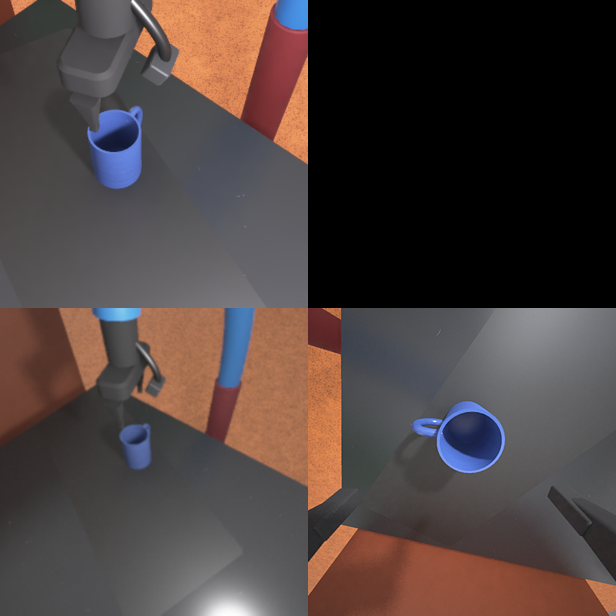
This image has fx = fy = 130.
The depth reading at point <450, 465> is 149 mm.
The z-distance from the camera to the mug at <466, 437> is 228 mm.
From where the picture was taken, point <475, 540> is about 375 mm away.
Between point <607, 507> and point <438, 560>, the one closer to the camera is point <607, 507>.
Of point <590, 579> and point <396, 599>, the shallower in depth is point <396, 599>.
